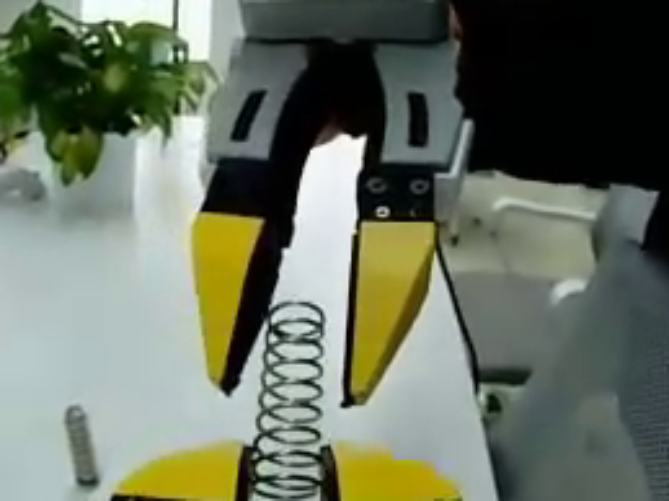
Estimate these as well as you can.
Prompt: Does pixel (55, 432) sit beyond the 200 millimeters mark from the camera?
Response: Yes.

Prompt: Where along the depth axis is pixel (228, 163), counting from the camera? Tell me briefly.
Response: The camera sees pixel (228, 163) at a depth of 165 millimeters.

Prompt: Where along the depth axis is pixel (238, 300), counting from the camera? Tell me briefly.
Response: In camera coordinates, pixel (238, 300) has a depth of 140 millimeters.

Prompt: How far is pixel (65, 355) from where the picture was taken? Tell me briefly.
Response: From the viewpoint of this photo, pixel (65, 355) is 427 millimeters away.

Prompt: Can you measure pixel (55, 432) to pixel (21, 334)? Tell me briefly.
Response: The vector from pixel (55, 432) to pixel (21, 334) has a length of 159 millimeters.

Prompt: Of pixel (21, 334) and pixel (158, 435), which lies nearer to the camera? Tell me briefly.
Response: Out of pixel (21, 334) and pixel (158, 435), closest to the camera is pixel (158, 435).

